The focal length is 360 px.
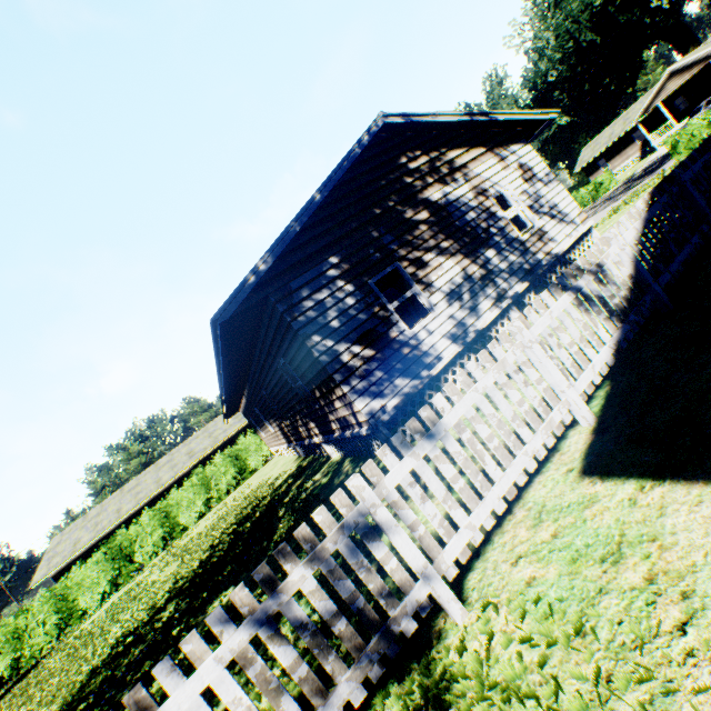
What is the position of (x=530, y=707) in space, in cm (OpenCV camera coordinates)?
(102, 205, 207)

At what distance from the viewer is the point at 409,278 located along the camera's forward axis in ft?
28.0

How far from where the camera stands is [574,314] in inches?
172

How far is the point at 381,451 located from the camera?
314 centimetres

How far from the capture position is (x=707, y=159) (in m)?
6.48

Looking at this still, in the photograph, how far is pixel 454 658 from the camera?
2.67 meters

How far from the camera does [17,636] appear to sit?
2059cm

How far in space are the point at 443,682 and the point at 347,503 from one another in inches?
54.6

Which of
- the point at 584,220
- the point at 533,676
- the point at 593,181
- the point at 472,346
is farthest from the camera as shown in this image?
the point at 593,181

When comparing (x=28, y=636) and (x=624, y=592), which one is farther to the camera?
(x=28, y=636)

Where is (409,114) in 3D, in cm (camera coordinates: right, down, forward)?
(139, -621, 918)

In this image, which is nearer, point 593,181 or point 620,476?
point 620,476

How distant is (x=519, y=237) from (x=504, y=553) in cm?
935

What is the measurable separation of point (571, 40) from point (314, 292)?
77.0 meters

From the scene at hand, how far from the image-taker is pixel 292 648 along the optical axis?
8.38 ft

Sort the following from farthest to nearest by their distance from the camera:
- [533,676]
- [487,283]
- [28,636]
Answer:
1. [28,636]
2. [487,283]
3. [533,676]

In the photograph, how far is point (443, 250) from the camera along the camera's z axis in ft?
30.0

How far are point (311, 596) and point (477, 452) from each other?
1.90 m

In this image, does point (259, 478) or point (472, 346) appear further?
point (259, 478)

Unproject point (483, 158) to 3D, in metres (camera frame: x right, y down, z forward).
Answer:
(3.83, -5.88, 10.61)

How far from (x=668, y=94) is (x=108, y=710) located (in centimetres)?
6385

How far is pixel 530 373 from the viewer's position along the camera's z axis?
154 inches

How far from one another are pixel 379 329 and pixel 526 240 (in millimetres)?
5680
